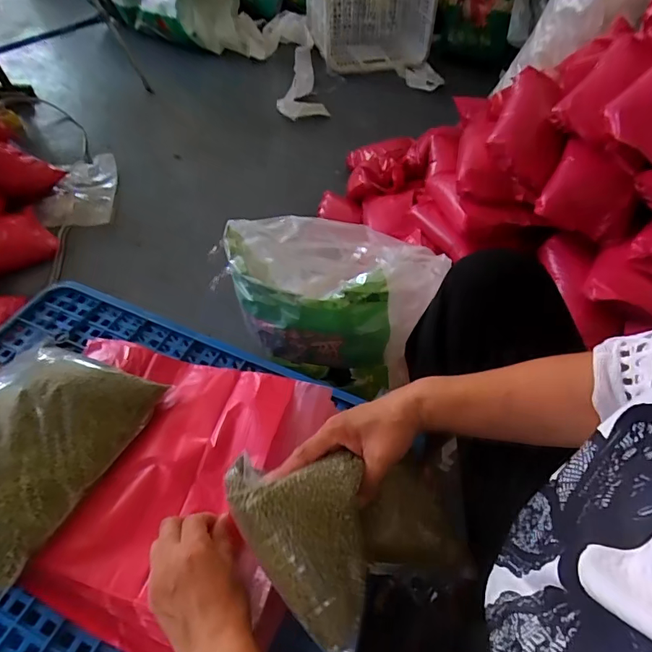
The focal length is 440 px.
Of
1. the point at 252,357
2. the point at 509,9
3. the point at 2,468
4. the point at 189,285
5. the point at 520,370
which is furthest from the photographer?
the point at 509,9

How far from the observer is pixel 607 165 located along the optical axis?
733mm

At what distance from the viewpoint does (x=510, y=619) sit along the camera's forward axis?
11.34 inches

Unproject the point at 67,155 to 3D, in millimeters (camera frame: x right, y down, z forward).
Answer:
(-805, -532, 1436)

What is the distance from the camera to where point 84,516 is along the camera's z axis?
443mm

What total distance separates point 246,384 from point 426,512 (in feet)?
0.779

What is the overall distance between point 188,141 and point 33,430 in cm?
144.4

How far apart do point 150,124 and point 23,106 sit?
39.1cm

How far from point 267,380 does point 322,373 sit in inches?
9.10

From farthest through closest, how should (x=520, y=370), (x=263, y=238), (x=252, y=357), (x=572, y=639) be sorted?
(x=263, y=238) > (x=252, y=357) > (x=520, y=370) > (x=572, y=639)

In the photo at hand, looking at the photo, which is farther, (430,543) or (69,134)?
(69,134)

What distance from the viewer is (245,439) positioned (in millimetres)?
472

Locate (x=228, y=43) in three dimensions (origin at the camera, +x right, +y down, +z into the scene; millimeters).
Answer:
(-365, -1064, 1726)

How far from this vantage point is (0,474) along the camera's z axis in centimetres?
44.4

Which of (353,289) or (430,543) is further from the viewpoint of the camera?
(353,289)

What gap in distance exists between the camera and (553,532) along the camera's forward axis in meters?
0.273

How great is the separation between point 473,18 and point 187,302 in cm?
161.6

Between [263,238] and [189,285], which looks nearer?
[263,238]

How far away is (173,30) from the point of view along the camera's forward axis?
164.2cm

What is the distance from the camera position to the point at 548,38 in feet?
4.321

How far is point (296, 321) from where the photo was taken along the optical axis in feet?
2.000

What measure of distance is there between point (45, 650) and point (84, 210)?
1096mm

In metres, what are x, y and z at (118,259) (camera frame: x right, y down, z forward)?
(-0.537, -0.172, 1.182)
